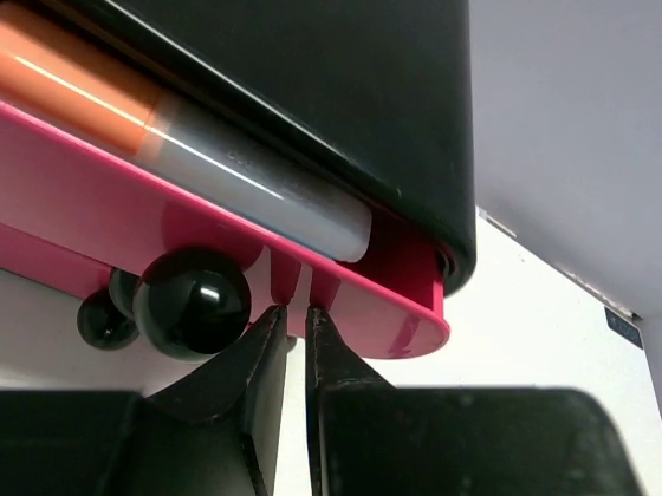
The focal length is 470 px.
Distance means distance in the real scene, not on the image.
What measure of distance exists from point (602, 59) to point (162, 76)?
419mm

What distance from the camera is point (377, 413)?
33mm

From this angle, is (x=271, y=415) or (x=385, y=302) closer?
(x=271, y=415)

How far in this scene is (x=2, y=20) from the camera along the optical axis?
9.7 centimetres

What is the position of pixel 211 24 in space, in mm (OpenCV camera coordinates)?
(-31, -57, 119)

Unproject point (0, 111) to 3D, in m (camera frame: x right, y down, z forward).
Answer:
(-0.070, -0.029, 0.096)

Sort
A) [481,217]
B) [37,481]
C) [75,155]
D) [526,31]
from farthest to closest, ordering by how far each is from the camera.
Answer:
[481,217] → [526,31] → [75,155] → [37,481]

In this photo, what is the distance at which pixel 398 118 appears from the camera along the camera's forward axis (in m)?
0.16

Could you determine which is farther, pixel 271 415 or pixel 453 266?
pixel 453 266

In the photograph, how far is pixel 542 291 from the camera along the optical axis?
58.2cm

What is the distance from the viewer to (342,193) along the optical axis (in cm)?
14.3

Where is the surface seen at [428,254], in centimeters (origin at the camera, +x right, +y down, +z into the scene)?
(3.5, 0.2, 16.8)

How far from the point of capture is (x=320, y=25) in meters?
0.15

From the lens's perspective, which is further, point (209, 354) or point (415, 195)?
point (415, 195)

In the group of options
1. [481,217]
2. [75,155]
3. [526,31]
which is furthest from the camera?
[481,217]

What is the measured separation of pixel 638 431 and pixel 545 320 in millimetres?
218

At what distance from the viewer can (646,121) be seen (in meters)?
0.45

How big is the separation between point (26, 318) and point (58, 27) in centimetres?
17.4

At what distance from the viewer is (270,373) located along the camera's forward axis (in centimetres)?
11.4

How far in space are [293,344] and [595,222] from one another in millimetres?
455

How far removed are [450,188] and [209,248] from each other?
0.284ft

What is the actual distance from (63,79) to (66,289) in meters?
0.16

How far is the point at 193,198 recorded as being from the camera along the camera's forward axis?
4.52 inches
